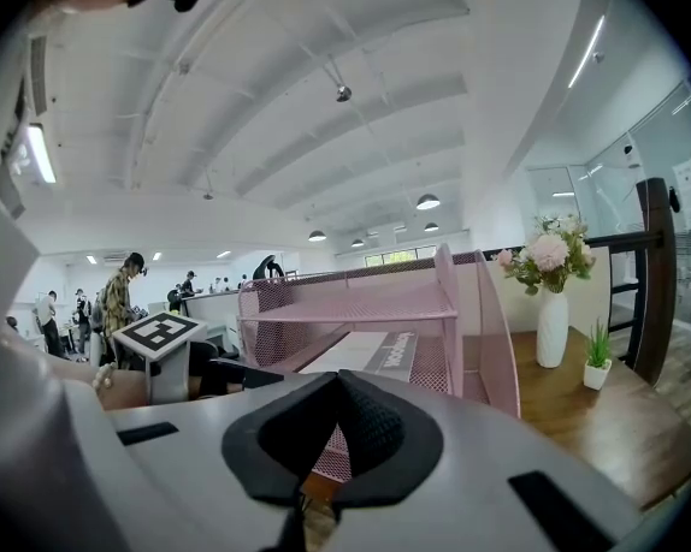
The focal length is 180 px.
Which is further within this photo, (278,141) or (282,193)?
(282,193)

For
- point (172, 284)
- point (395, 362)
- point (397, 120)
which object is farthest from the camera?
point (172, 284)

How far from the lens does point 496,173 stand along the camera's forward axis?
87.97 inches

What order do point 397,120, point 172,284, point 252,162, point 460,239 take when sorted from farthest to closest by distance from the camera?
1. point 460,239
2. point 172,284
3. point 252,162
4. point 397,120

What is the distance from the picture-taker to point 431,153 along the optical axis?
3.455m

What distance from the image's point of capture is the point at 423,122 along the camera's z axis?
262.5 cm

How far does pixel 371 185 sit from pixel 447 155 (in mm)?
2035

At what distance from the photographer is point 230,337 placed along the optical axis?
1217 millimetres

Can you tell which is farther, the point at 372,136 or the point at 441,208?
the point at 441,208

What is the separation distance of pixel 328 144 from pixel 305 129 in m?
0.598

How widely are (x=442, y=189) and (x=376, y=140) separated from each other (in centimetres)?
284.3

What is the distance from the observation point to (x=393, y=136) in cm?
302.1

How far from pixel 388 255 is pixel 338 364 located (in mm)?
6055

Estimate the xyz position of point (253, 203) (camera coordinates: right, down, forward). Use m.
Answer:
(-2.669, -2.123, 4.748)

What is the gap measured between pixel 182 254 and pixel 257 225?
2.326 meters

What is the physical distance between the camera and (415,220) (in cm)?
581.9

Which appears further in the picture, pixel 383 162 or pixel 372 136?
pixel 383 162

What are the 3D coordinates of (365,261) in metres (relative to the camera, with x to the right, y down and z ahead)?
(0.688, -0.503, 6.247)

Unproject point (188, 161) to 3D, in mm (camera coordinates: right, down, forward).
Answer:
(-2909, -2166, 2393)

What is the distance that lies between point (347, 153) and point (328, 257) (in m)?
3.453

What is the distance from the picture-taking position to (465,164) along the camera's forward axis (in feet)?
11.347

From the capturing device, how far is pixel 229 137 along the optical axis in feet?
7.227

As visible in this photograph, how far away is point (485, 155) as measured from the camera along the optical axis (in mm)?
2326
